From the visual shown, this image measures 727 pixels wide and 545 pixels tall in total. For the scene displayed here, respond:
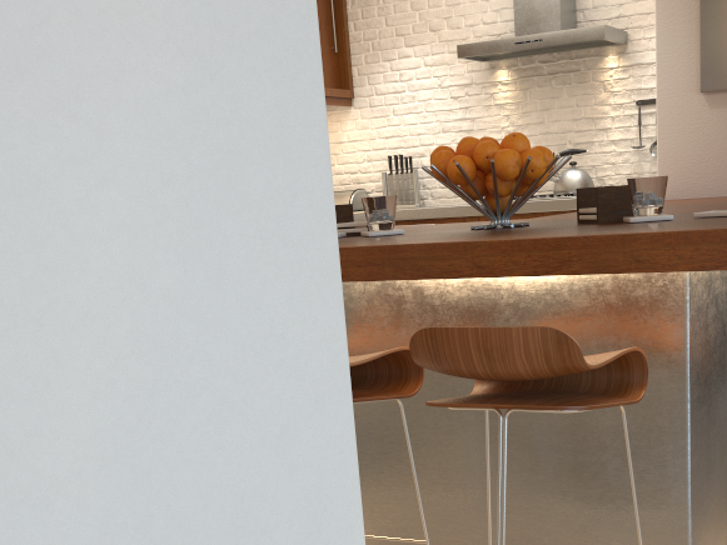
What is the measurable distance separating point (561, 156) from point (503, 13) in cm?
119

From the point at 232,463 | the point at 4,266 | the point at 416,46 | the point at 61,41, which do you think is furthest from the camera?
the point at 416,46

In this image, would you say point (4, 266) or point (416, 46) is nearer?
point (4, 266)

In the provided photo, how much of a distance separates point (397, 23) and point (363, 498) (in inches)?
226

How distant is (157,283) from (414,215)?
680 cm

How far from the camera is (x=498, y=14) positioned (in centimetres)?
770

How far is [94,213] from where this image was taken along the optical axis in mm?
646

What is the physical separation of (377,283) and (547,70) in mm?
5115

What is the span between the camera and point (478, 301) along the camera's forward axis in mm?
2631

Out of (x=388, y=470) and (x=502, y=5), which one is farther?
(x=502, y=5)

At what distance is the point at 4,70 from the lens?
23.6 inches

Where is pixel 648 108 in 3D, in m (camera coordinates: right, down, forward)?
(1.83, -1.04, 7.23)

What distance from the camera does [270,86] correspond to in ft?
2.62

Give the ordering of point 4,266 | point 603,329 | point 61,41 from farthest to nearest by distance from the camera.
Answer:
point 603,329 → point 61,41 → point 4,266

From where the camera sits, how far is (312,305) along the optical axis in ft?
2.72

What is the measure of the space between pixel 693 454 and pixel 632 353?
1.18 ft

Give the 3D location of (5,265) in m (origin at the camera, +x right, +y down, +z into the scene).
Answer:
(-0.18, 0.00, 0.59)

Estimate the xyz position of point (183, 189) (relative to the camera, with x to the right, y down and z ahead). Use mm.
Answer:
(-112, -49, 713)

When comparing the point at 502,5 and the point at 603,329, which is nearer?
the point at 603,329

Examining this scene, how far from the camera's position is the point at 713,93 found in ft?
14.3

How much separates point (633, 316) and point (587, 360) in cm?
32

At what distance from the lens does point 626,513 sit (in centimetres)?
248

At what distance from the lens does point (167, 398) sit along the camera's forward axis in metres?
0.69
